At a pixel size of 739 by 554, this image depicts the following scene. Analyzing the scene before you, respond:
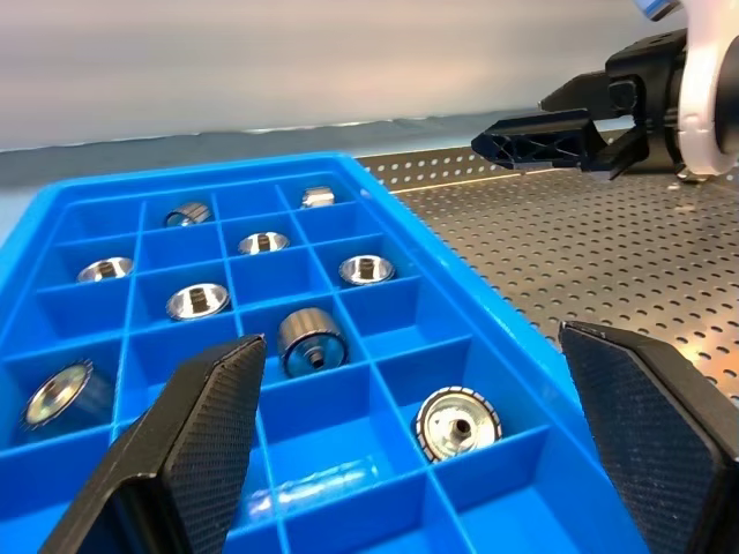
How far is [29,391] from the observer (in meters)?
0.202

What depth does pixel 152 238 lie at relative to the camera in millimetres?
288

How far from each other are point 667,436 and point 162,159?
574mm

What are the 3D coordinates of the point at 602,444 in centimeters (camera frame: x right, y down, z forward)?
(4.5, 3.2, 8.7)

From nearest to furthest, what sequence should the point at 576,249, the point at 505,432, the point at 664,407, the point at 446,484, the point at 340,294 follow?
the point at 664,407
the point at 446,484
the point at 505,432
the point at 340,294
the point at 576,249

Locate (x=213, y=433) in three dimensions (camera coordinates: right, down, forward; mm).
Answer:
(-25, 25, 72)

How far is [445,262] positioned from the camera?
0.235m

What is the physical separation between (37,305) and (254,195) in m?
0.164

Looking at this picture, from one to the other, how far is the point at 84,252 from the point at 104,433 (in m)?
0.152

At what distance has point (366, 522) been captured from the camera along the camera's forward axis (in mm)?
157

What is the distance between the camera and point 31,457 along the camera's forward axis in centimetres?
16.2

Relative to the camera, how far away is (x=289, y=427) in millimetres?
202

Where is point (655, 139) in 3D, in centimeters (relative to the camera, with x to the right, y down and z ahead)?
(12.8, -6.3, 20.3)

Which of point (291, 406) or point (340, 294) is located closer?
point (291, 406)

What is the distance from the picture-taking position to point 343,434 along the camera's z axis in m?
0.208

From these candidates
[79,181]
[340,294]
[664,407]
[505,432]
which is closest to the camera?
[664,407]

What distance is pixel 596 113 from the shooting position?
258 millimetres

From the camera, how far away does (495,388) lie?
0.199m

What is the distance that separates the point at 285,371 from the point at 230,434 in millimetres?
144

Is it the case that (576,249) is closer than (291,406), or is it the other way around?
(291,406)

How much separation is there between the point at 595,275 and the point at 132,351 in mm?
322

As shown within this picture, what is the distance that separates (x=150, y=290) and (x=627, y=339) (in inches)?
9.49
